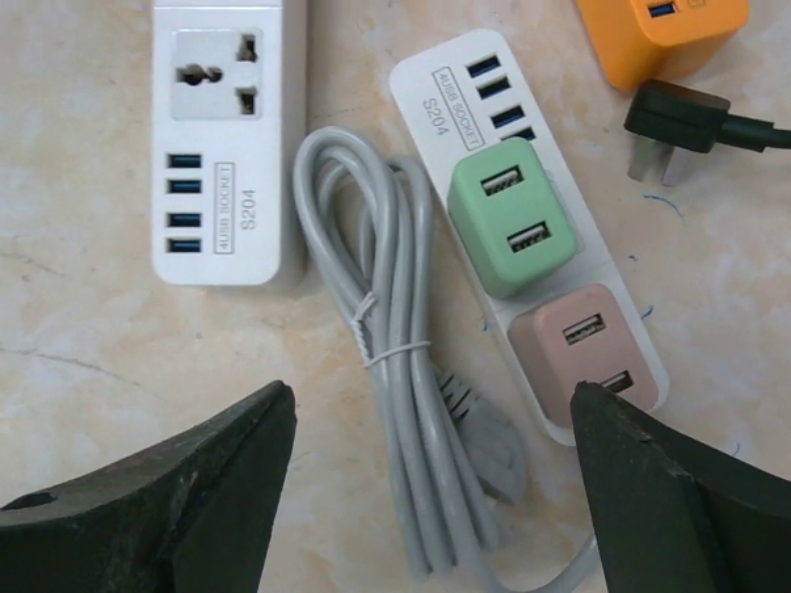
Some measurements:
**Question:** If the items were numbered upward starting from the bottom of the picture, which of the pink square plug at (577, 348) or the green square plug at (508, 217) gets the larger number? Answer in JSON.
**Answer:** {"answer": "the green square plug"}

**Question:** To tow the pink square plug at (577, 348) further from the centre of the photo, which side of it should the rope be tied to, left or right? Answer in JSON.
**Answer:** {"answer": "right"}

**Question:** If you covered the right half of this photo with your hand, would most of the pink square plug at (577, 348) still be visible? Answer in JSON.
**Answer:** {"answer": "no"}

